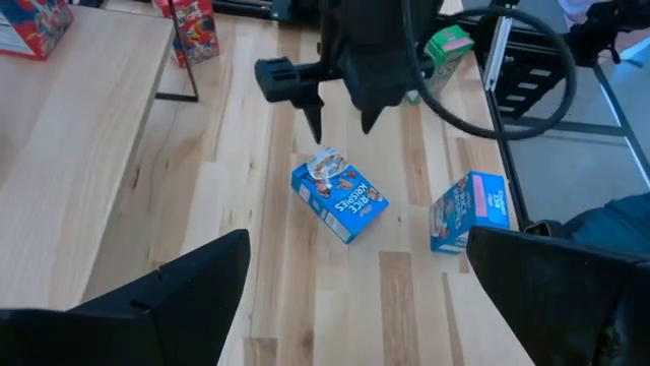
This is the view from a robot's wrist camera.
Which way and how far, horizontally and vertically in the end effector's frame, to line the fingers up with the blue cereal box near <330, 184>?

Left: 0.8 centimeters / down: 9.6 centimeters

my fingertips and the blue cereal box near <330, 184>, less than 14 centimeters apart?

No

